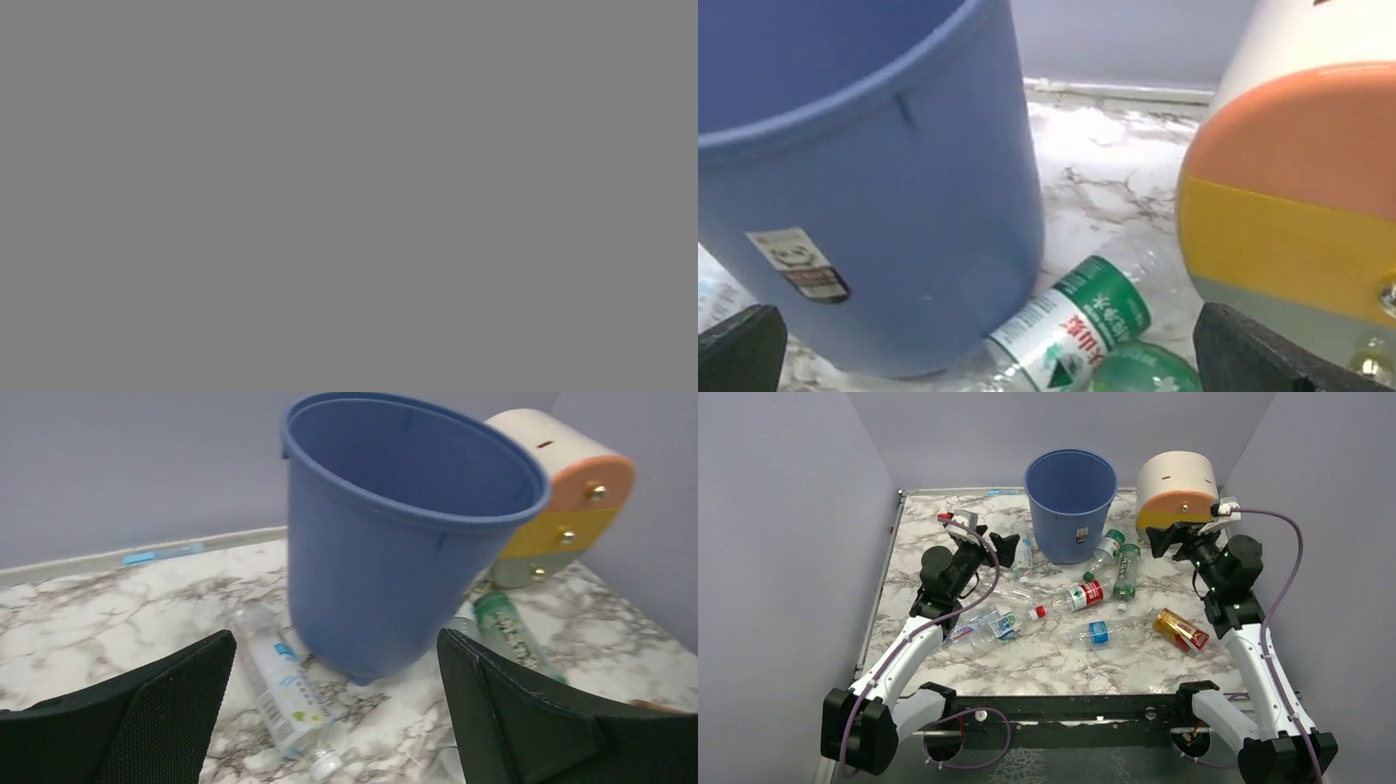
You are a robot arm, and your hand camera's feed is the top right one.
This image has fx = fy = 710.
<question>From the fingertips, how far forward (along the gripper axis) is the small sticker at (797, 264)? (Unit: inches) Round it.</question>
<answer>approx. 5 in</answer>
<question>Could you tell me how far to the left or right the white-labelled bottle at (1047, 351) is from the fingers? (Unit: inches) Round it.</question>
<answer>1 in to the right</answer>
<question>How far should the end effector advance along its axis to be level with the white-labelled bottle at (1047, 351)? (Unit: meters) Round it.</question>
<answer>approx. 0.14 m</answer>
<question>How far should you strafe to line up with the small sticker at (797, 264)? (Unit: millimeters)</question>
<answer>103 mm to the left</answer>
